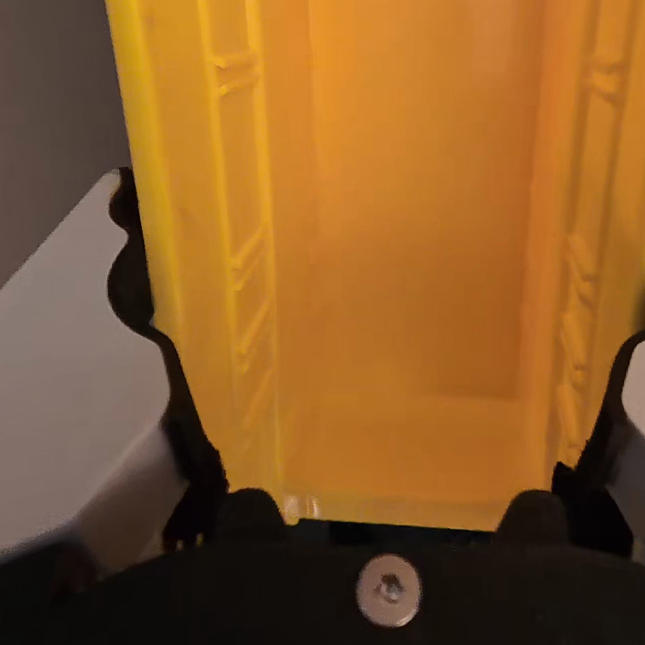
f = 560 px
Input: Let me know the depth of the surface at <100, 406>. Give it in millimetres.
Output: 80 mm.
Input: quick check: the surface at <561, 291> or the surface at <399, 479> closer to cam?
Output: The surface at <561, 291>.
Input: Depth of the surface at <473, 136> from the viewer? Give it in millimetres.
Output: 177 mm.
Input: From this vantage point, how far off is the surface at <103, 499>? Give it in millimetres.
Output: 72 mm.
Input: dist the surface at <103, 499> to the surface at <399, 479>? Give it in millimetres.
Output: 160 mm.
Input: What depth does the camera see the surface at <141, 247> at? Give it in millimetres.
Output: 112 mm.
